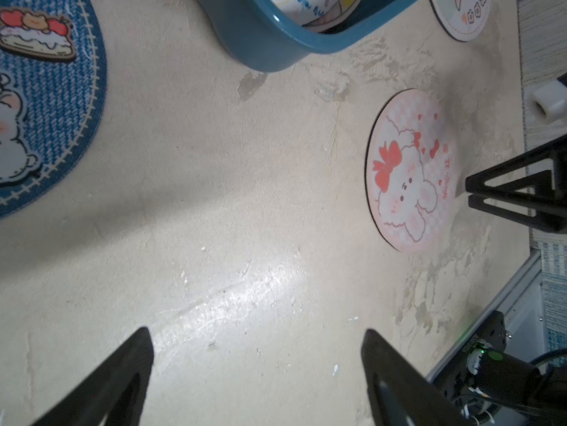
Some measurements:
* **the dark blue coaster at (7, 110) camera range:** 0.11 metres
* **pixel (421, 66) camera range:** 0.28 metres
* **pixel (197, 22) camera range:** 0.16 metres
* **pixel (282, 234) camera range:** 0.20 metres
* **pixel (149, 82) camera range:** 0.14 metres
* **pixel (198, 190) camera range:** 0.16 metres
